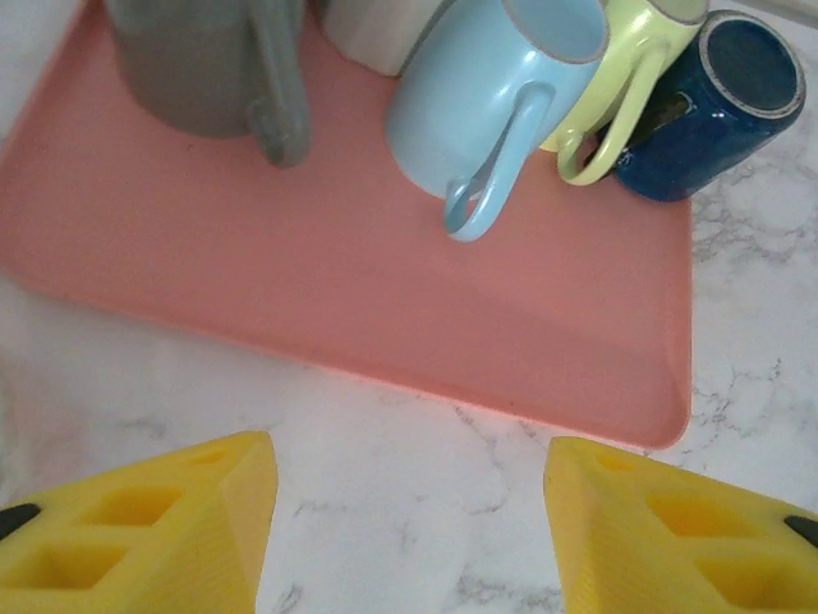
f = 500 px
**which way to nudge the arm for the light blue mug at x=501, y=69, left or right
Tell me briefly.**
I'd say right.

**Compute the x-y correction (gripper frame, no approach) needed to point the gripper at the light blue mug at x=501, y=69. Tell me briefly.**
The gripper should go 36 millimetres right and 56 millimetres up.

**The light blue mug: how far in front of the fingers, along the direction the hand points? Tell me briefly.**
163 millimetres along the approach axis.

